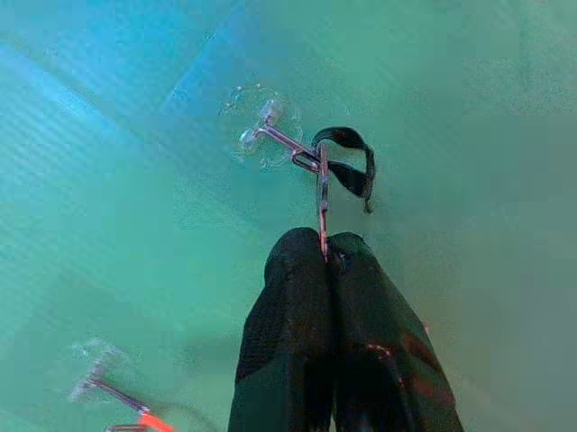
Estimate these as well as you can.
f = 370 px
the spot at pixel (23, 257) depth (from camera): 11.8 cm.
range to the hook seen at (286, 140): 11.7 cm.
the spot at pixel (371, 170) depth estimate: 12.2 cm.
dist the spot at pixel (103, 67) to the hook seen at (286, 140): 5.9 cm.
the spot at pixel (262, 241) distance from the spot at pixel (2, 193): 8.2 cm.
direct distance the spot at pixel (371, 170)–the spot at pixel (435, 90): 3.3 cm.
the spot at pixel (262, 241) depth value: 12.4 cm.
